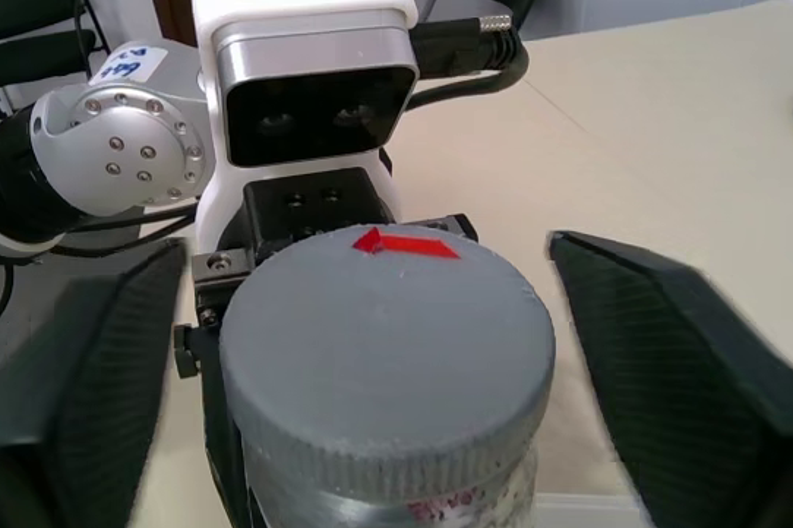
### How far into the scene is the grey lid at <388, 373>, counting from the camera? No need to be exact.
0.08 meters

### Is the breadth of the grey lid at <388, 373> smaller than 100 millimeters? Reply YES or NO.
YES

